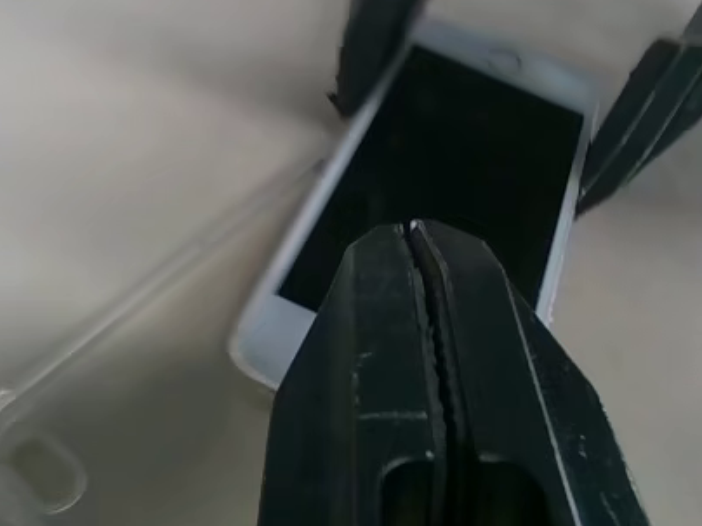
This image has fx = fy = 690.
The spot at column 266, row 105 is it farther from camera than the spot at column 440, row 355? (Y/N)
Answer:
Y.
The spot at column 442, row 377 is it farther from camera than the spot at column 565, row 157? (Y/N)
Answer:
N.
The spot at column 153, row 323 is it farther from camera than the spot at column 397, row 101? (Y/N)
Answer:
N.
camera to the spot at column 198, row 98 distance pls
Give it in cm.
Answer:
17.9
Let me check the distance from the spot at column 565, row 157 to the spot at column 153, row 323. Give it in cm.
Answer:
10.3
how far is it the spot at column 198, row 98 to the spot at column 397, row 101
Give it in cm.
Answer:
5.3
